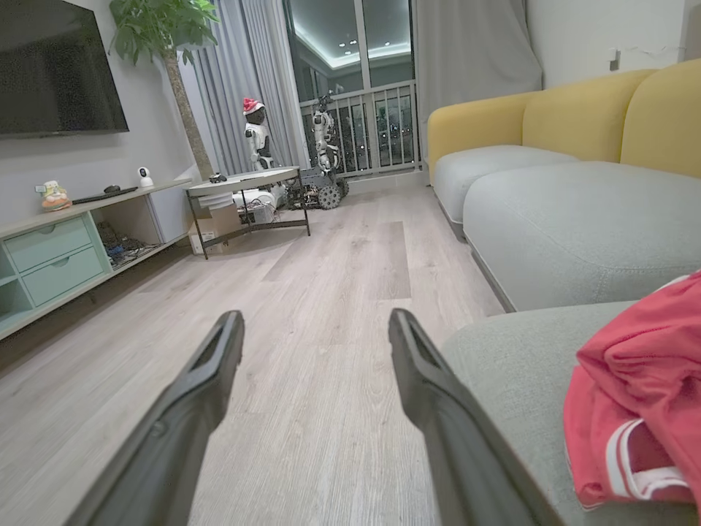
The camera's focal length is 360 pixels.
From this vantage point, how far off is the low cabinet at [30, 256]? No need to be exact. -> roughly 1.4 metres
what depth is the small table at [248, 183] at
No need to be exact. -> roughly 2.2 metres
Find the depth of pixel [587, 231]. No need to be exact. -> roughly 0.8 metres
What depth would a depth sensor at the camera report for pixel [502, 383]? No need to be exact. -> roughly 0.4 metres
Under 1 metre from the camera, pixel [464, 249]? (Y/N) -> N
am i right that pixel [611, 316] is further from camera than pixel [523, 129]
(Y/N) -> N
what is distance of pixel [356, 142] to the camera
No need to be exact. -> roughly 4.0 metres
Let me know the depth of pixel [290, 123]. No need to be exact. -> roughly 3.7 metres
